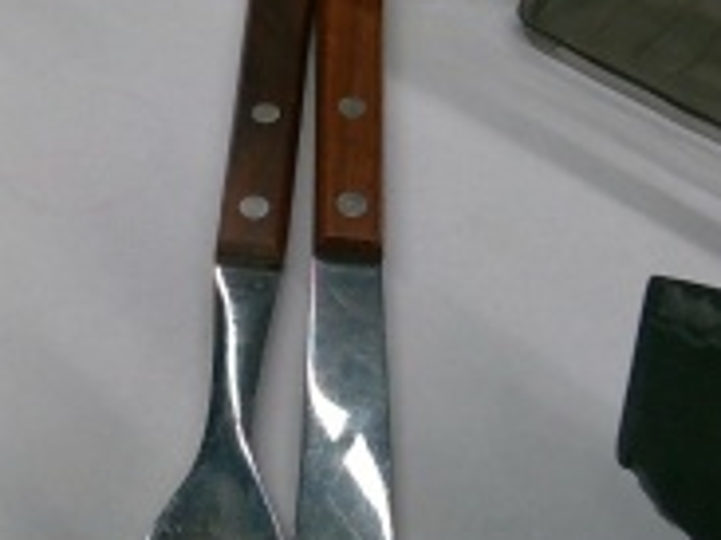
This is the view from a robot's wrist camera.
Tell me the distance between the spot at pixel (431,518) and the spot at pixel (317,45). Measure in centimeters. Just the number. 11.1
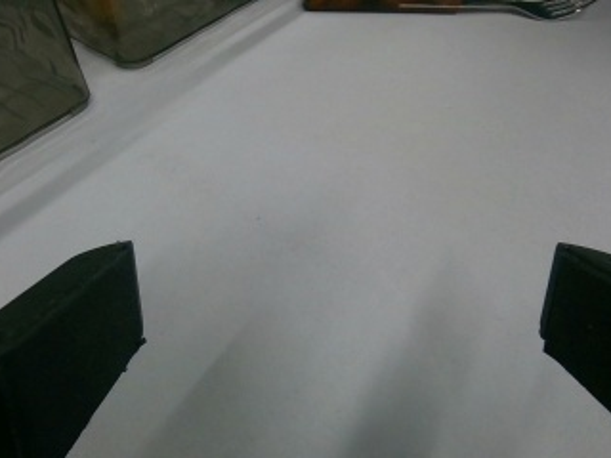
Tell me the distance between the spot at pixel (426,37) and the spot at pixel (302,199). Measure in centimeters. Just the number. 14.9
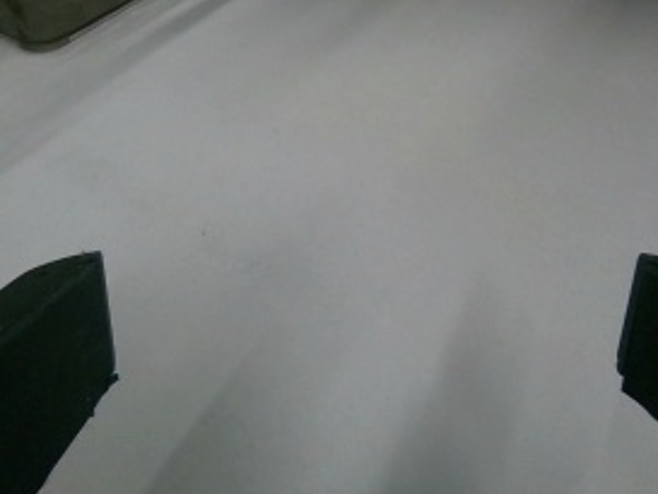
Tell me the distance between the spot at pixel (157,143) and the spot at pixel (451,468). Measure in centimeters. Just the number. 13.3
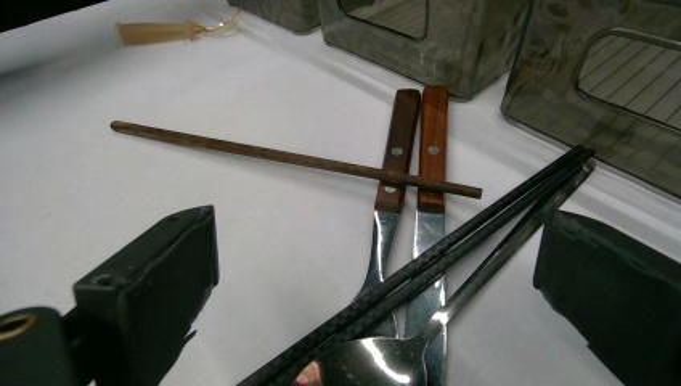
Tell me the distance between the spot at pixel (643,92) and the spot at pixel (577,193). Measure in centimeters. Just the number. 9.0
